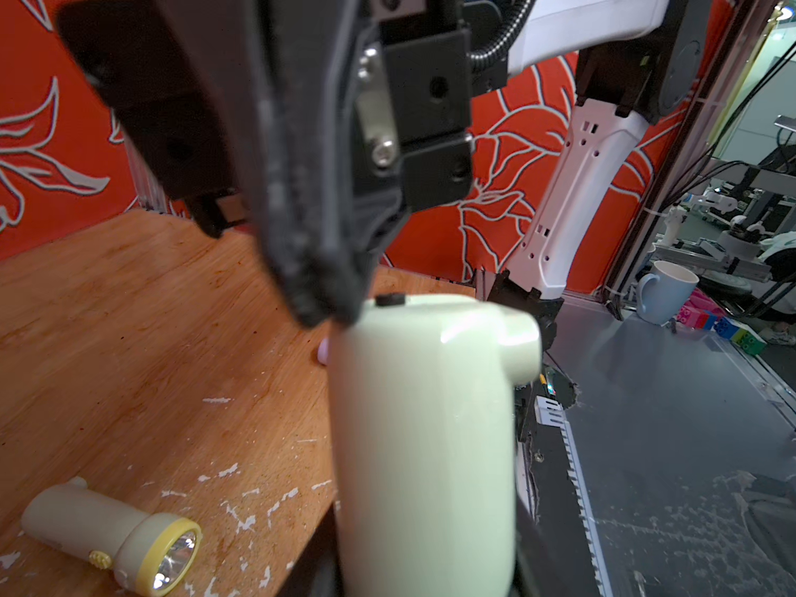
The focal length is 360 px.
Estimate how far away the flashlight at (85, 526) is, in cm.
25.7
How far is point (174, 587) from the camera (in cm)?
26.5
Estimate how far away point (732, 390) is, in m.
0.59
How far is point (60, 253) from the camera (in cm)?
56.1
